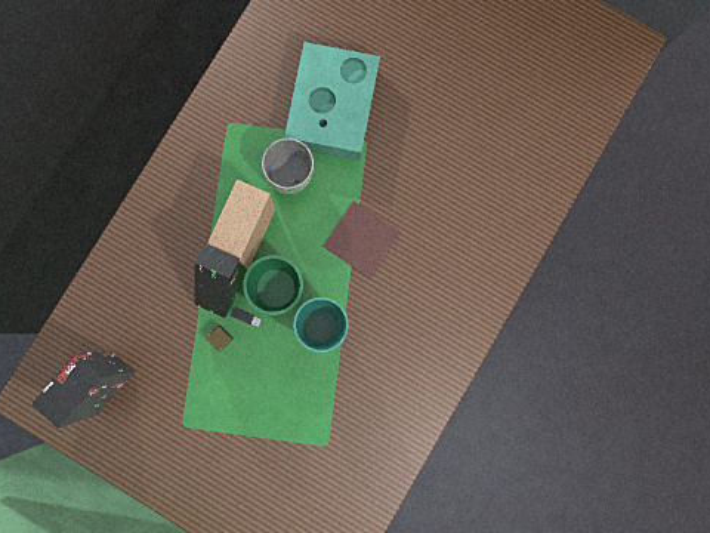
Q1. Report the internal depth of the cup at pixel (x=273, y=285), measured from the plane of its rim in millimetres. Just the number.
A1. 68

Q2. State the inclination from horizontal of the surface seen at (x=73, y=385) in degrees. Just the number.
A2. 0

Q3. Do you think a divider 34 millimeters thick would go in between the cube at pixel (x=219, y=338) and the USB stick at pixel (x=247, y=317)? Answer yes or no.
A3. No

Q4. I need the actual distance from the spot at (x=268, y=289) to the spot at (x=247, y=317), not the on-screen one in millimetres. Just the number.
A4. 52

